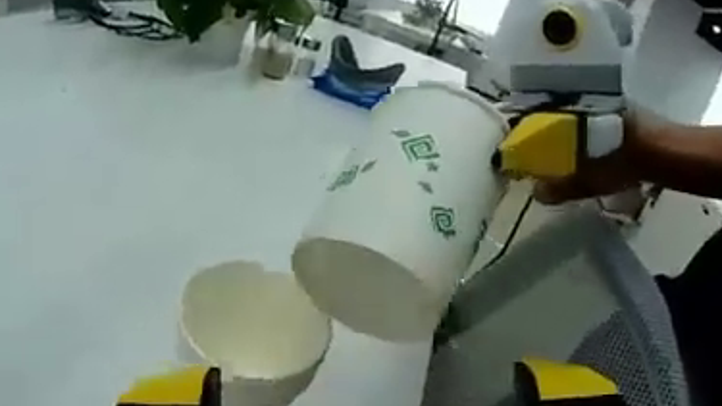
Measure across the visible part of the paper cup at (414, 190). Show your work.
Real span: about 9.9 cm
Opposite edges: (347, 325), (464, 91)
Span in pixels = sqrt((464 - 347)^2 + (325 - 91)^2) = 262 px
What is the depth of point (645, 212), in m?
2.68
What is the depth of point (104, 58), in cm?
66.2
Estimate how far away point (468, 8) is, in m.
5.21
